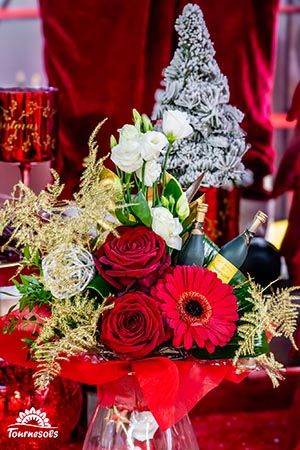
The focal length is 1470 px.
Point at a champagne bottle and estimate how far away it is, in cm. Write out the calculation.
Position in the image: (235, 251)
Edge pixels: (218, 276), (264, 213)
Size in the image = √((264 - 218)² + (276 - 213)²) = 78 px
True size ≈ 9.8 cm
Depth = focal length · true size / size in the image = 1470 · 9.8 / 78 = 184.7 cm
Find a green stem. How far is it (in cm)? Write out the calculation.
Position in the image: (164, 168)
Edge pixels: (161, 194), (169, 142)
Size in the image = √((169 - 161)² + (194 - 142)²) = 53 px
True size ≈ 6.6 cm
Depth = focal length · true size / size in the image = 1470 · 6.6 / 53 = 183.1 cm
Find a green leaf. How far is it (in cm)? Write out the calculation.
Position in the image: (233, 349)
Edge pixels: (193, 355), (268, 344)
Size in the image = √((268 - 193)² + (355 - 344)²) = 76 px
True size ≈ 9.2 cm
Depth = focal length · true size / size in the image = 1470 · 9.2 / 76 = 177.9 cm
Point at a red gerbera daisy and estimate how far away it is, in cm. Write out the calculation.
Position in the image: (197, 307)
Edge pixels: (169, 273), (226, 343)
Size in the image = √((226 - 169)² + (343 - 273)²) = 90 px
True size ≈ 10.7 cm
Depth = focal length · true size / size in the image = 1470 · 10.7 / 90 = 174.8 cm
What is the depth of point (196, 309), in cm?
175.3
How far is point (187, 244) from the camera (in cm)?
182.6
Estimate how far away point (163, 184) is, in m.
1.845
